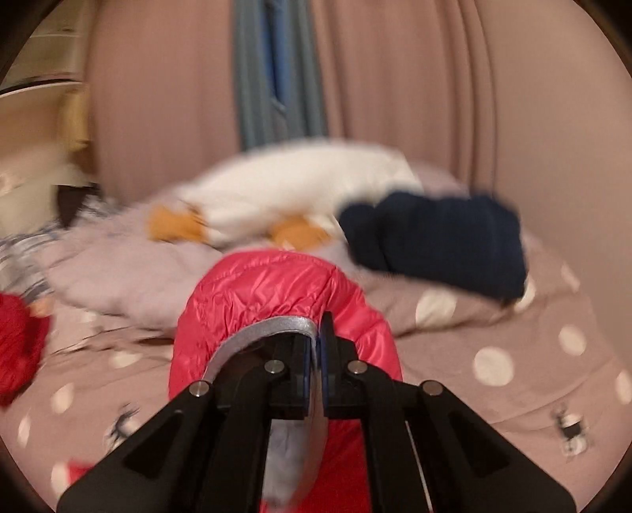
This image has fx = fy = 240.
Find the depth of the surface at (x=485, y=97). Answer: about 70.8 centimetres
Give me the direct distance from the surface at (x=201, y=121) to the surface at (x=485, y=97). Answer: about 127.2 centimetres
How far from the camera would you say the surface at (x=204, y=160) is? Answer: about 92.9 centimetres
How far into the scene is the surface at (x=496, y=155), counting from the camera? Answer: about 85.0 centimetres
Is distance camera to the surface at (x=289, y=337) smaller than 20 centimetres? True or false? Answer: true
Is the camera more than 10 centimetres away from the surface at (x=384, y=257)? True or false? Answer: true
